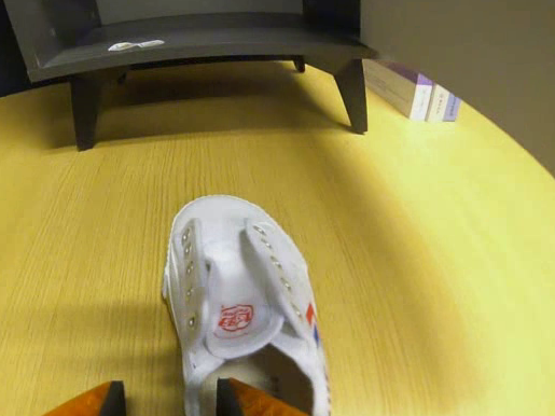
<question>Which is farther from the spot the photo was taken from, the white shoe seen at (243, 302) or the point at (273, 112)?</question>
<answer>the point at (273, 112)</answer>
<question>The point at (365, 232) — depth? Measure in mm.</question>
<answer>283 mm</answer>
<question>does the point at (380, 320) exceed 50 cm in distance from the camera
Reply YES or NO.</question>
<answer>NO</answer>
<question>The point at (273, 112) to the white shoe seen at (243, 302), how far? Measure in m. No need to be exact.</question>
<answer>0.33 m</answer>
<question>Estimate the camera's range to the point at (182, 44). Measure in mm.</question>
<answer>285 mm</answer>
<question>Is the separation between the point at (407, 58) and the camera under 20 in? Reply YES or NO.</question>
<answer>YES</answer>
